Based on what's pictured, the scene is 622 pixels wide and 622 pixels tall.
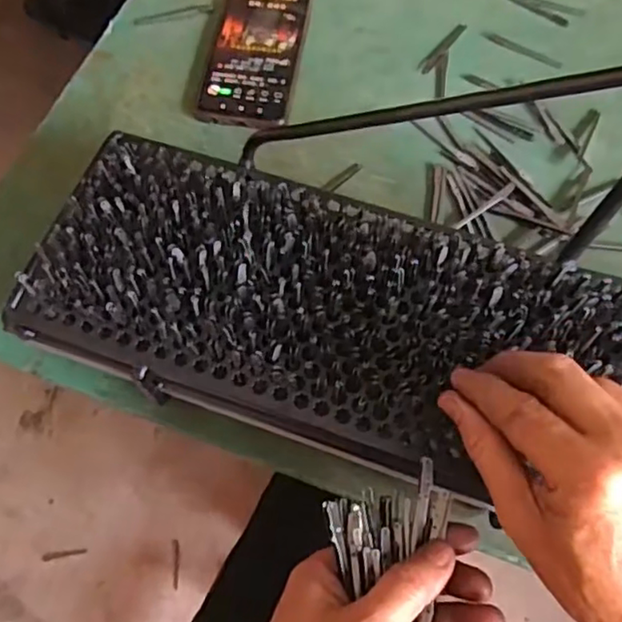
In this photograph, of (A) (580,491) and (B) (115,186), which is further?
(B) (115,186)

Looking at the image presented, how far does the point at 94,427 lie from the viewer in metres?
1.00

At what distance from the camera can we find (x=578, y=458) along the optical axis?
227mm

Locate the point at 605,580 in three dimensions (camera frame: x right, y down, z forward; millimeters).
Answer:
(108, 98, 228)

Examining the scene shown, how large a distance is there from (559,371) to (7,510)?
3.143 ft

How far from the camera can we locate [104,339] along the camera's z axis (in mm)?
347

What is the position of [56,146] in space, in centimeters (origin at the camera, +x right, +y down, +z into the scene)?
(-19.9, -12.9, 48.1)

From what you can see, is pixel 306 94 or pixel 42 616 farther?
pixel 42 616

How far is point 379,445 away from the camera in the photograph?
322 mm

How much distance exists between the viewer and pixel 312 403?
33.0 centimetres

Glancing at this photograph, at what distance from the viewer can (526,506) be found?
24.9cm

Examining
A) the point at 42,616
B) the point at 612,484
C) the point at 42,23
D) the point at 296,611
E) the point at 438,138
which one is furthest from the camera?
the point at 42,23

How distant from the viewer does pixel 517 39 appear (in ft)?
1.72

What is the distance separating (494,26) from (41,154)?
392mm

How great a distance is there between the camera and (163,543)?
3.093 ft

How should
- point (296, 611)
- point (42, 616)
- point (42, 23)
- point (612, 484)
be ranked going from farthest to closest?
point (42, 23) > point (42, 616) > point (296, 611) > point (612, 484)

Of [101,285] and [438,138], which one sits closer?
[101,285]

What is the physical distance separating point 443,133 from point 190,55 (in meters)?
0.23

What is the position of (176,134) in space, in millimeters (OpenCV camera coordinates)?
(-106, -139, 485)

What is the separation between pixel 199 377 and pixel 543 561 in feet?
0.62

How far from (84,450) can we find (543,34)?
2.832 feet

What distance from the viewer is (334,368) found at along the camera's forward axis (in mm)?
334

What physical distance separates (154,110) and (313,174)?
14.6 centimetres
